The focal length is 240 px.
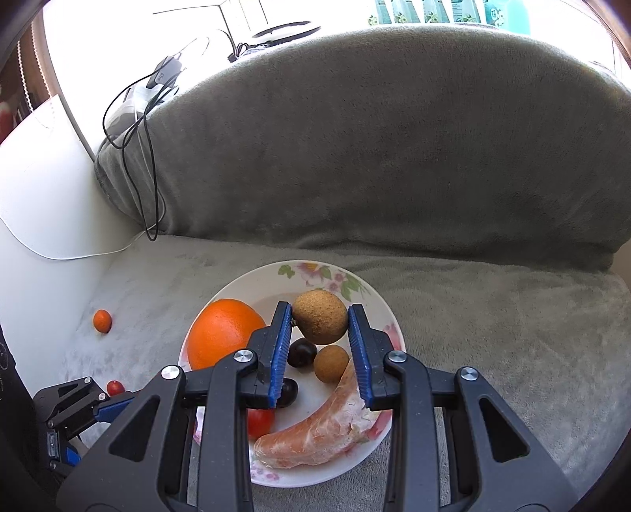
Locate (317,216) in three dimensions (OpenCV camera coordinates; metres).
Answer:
(0.000, -0.033, 0.252)

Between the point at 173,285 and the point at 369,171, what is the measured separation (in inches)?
10.84

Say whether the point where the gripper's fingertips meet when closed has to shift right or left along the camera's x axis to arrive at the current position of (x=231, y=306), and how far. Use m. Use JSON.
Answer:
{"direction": "left", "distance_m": 0.061}

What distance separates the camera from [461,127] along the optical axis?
0.132 metres

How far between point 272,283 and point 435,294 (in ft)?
0.462

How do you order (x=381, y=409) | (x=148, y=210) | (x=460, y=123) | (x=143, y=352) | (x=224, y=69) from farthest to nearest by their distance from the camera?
1. (x=148, y=210)
2. (x=143, y=352)
3. (x=224, y=69)
4. (x=460, y=123)
5. (x=381, y=409)

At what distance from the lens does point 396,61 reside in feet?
0.379

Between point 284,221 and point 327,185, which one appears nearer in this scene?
point 327,185

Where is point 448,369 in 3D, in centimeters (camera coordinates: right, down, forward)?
(9.6, 8.8, 14.2)

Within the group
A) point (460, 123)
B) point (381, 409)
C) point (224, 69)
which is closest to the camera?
point (381, 409)

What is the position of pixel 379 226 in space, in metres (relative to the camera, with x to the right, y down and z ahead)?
(0.061, -0.022, 0.233)

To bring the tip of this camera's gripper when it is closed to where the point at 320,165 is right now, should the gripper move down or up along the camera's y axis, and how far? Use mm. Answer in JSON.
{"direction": "up", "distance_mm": 108}

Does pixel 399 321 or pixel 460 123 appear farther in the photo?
pixel 399 321

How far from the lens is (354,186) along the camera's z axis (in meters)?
0.207

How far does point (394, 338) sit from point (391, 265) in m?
0.086

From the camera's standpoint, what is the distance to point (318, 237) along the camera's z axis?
272 millimetres

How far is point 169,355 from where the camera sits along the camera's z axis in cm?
21.1

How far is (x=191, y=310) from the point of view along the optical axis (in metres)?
0.244

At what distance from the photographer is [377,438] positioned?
4.08 inches

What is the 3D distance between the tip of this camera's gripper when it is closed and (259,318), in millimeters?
58

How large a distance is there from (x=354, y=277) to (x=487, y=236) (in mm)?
132

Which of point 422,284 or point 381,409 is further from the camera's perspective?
point 422,284

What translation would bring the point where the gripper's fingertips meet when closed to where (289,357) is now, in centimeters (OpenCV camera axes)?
(-2.1, 4.3, 3.7)

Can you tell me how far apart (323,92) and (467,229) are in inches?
6.62

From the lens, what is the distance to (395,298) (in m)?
0.195

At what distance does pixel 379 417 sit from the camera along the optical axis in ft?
0.374

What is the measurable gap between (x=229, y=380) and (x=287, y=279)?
0.475ft
